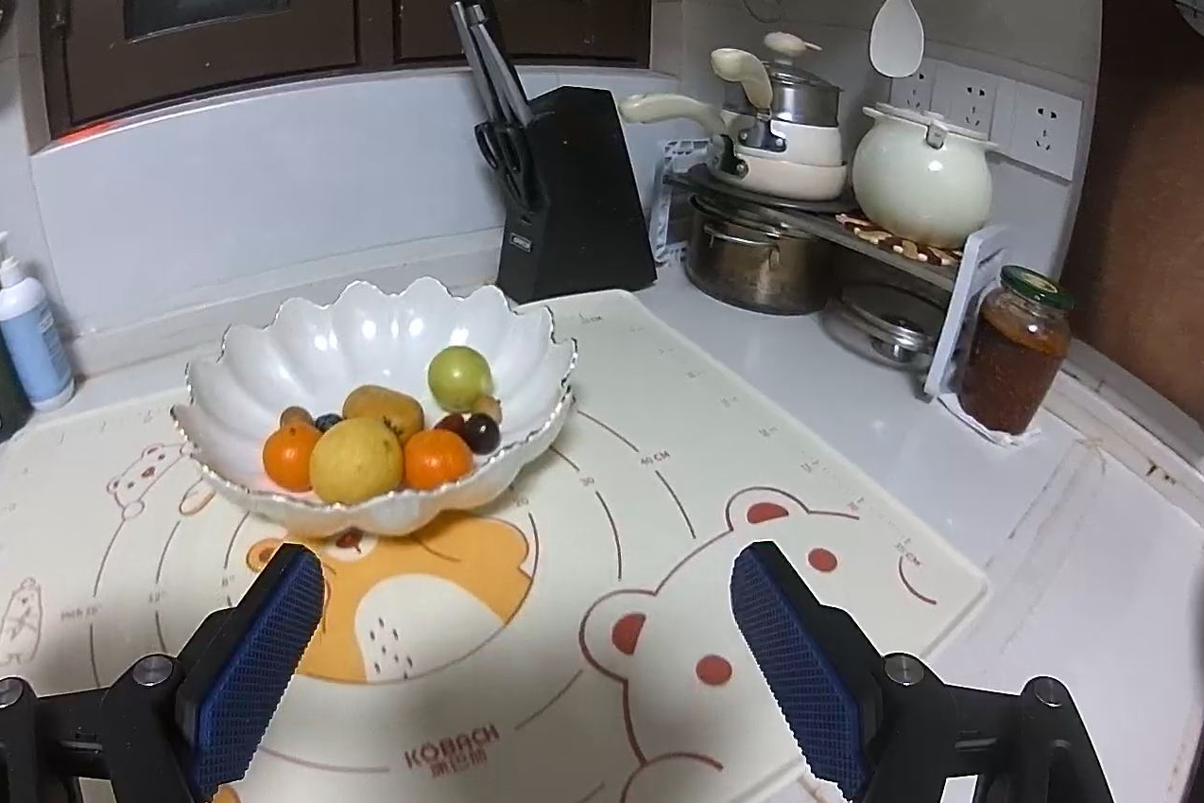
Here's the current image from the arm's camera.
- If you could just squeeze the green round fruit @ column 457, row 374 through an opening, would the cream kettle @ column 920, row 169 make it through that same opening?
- no
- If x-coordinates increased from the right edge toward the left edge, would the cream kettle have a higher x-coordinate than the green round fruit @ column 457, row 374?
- no
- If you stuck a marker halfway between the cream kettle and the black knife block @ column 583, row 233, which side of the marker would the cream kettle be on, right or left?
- right
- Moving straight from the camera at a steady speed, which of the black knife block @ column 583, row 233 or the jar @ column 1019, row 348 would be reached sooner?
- the jar
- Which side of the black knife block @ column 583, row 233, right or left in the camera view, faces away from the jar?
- left
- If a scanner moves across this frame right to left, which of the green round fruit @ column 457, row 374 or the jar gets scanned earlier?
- the jar
